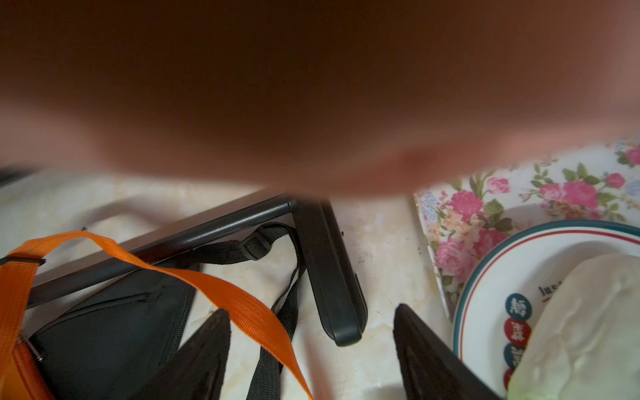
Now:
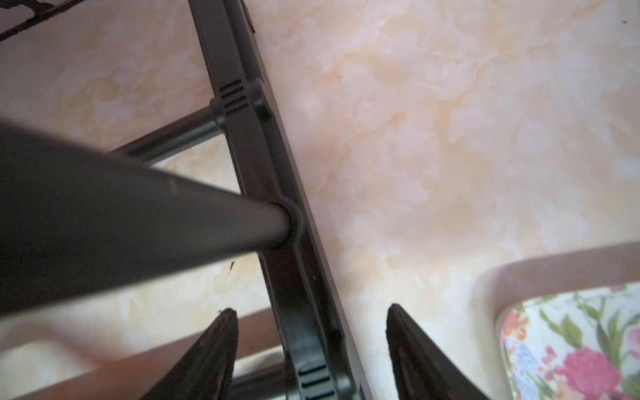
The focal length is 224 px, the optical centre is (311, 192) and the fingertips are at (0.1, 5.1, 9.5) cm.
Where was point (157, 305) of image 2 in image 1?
[204, 188]
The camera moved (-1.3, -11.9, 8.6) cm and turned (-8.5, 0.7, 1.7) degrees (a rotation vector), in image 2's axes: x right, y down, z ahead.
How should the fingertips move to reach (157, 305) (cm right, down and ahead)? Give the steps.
Same point in image 1: (204, 188)
Lens distortion: small
Without the rotation = (204, 188) rotated by (8.5, -0.7, -1.7) degrees = (199, 158)
Shift in y = 158 − 305 = -147 px
Pixels from centre = 158 − 192 = -34 px
Depth = (focal length × move down − pixels from centre × move ahead) / shift = (224 × (-11.9) − (-34) × 8.6) / (-147) = (-2665.6 − (-292.4)) / (-147) = -2373.2 / (-147) = 16.1 cm
Right of the camera ≈ -11.0 cm
Down from the camera ≈ 7.7 cm
From the fingertips = (right, down, depth) − fingertips = (-11.0, 7.7, 16.1) − (0.1, 5.1, 9.5) = (-11.1, 2.6, 6.6) cm
Is that point where the fingertips would close? no
